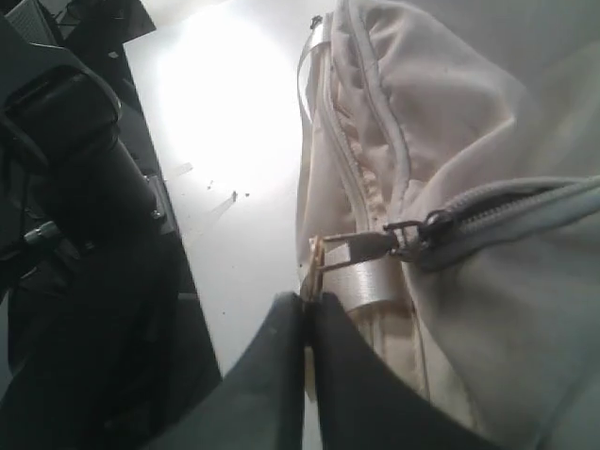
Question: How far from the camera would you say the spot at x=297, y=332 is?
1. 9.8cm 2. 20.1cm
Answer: 1

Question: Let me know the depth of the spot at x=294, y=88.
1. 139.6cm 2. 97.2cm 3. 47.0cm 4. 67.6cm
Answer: 4

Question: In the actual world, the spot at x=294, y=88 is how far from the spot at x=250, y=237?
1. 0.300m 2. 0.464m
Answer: 1

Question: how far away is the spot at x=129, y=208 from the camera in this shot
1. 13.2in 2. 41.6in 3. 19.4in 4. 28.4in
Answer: 3

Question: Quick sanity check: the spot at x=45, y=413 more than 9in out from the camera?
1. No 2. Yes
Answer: 2

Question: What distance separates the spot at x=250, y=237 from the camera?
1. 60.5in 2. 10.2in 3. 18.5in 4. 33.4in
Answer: 3

